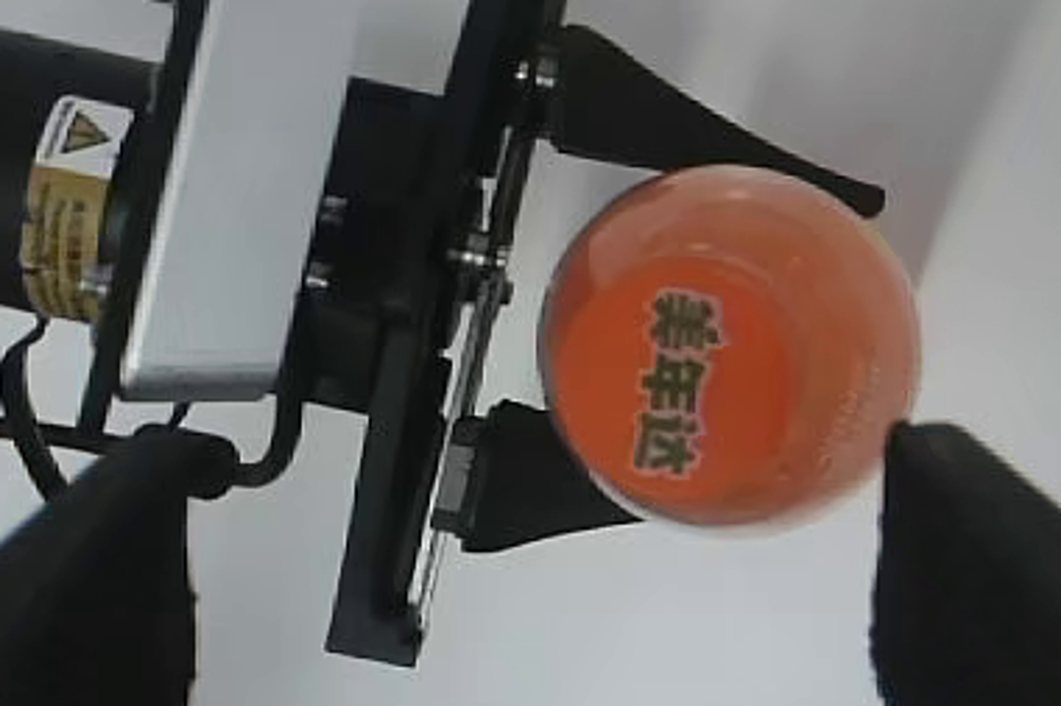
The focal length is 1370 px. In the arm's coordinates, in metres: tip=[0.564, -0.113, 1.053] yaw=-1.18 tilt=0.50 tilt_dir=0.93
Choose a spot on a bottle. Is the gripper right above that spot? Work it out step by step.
Bottle: pixel (727, 327)
Going straight down, the gripper lands at: (635, 456)
Error right in the picture ≈ 0.011 m
Error up in the picture ≈ 0.016 m
Picture right, in the arm's axes = (cos(yaw), sin(yaw)) = (cos(-1.18), sin(-1.18)) = (0.381, -0.925)
Picture up, in the arm's axes = (-sin(yaw), cos(yaw)) = (0.925, 0.381)
Move = error right · picture right + error up · picture up = 0.011 · (0.381, -0.925) + 0.016 · (0.925, 0.381) = (0.019, -0.004) m
Goal = tip + move = (0.564, -0.113) + (0.019, -0.004) = (0.583, -0.117) m
Length of the move = √(0.019² + (-0.004)²) = 0.019 m
Lined up (within 0.02 m)? 0.019 < 0.02, so yes
